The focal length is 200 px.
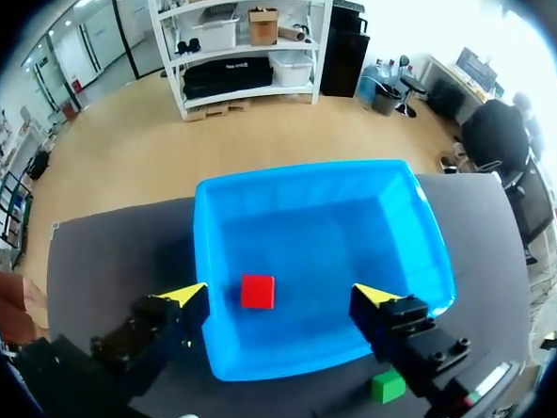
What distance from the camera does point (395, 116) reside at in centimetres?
153.7

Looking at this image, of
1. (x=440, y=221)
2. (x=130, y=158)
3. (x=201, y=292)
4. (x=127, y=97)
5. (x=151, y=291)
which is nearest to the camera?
(x=201, y=292)

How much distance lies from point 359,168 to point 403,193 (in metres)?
0.068

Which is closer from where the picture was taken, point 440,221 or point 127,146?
point 440,221

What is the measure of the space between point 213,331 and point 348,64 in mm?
1865

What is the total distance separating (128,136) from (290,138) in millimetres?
1499

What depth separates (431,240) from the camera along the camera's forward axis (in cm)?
15.6

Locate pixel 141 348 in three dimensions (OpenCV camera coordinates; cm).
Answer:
(-4.6, 4.6, 4.2)

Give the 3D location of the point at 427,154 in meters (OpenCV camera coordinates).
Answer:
(1.310, -0.487, 1.334)

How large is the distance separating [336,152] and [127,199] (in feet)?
4.807

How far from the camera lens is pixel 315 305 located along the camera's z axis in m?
0.184

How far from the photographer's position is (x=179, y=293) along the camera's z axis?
0.288 ft

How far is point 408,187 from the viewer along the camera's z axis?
18.5 centimetres

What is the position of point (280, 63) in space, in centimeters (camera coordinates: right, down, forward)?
(1.7, -110.5, 120.9)

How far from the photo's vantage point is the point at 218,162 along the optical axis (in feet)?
3.927

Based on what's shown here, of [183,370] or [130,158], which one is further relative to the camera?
[130,158]

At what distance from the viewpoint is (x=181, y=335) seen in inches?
2.61

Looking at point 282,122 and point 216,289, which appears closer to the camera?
point 216,289

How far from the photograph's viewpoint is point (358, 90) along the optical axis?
1585 mm

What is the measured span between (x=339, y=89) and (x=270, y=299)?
1889 mm

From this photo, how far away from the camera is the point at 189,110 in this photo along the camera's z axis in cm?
139.2

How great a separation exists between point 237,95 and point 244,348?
1.594m

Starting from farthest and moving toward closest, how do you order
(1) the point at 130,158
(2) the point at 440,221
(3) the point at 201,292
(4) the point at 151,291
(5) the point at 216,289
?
1. (1) the point at 130,158
2. (2) the point at 440,221
3. (4) the point at 151,291
4. (5) the point at 216,289
5. (3) the point at 201,292
